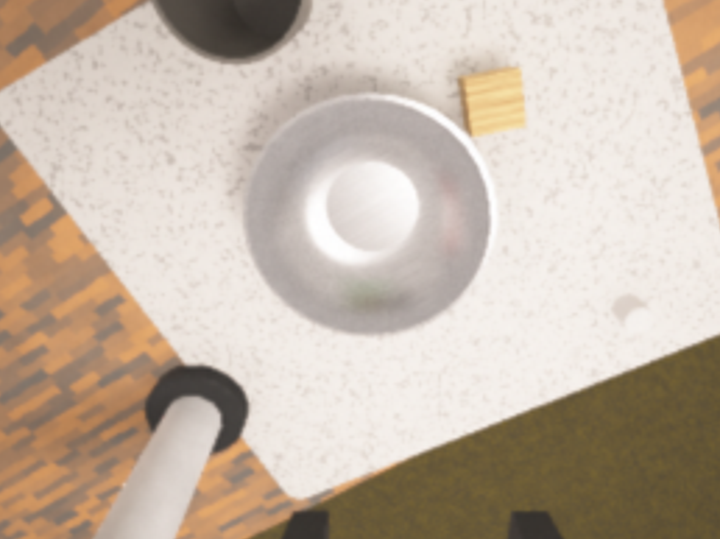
The horizontal and vertical correction to target the cube is 6.5cm to the right and 6.5cm up.
Along where the gripper points, the separation between its tips and the bowl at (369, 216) is 31.2cm.
Measured left/right from the fingertips, the bowl sits 2.0cm to the left.
The side of the gripper that the cylinder is on is the right.
To reach the spot at (646, 244), the hand has to go right.
Looking down the gripper's axis, the fingertips are behind the cube by 28.0cm.
